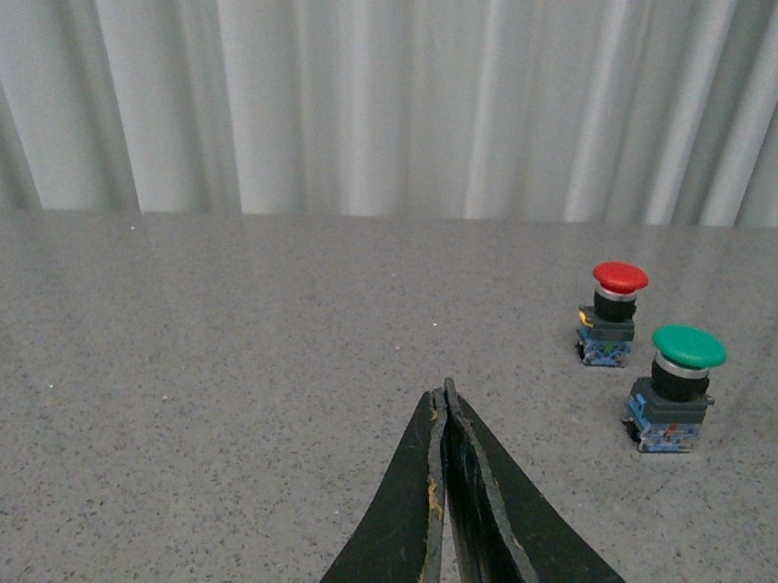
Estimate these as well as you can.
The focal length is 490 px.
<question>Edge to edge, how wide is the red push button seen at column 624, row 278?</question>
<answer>3.5 cm</answer>
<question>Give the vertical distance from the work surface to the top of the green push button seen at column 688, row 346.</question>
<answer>7.6 cm</answer>
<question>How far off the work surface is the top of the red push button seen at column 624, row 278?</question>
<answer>7.6 cm</answer>
